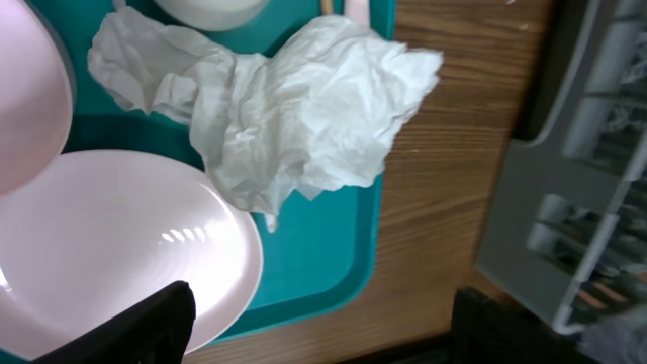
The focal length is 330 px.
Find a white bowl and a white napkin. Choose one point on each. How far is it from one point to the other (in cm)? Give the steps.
White bowl: pixel (119, 223), depth: about 23.0 cm
White napkin: pixel (295, 115), depth: about 18.7 cm
Gap in the image plane: about 14.4 cm
Depth gap = 23.0 - 18.7 = 4.3 cm
Distance = sqrt(gap in the image plane^2 + depth gap^2) = sqrt(14.4^2 + 4.3^2) = 15.0 cm
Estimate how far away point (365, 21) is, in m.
0.220
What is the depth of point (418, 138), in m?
0.287
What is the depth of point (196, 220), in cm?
24.7
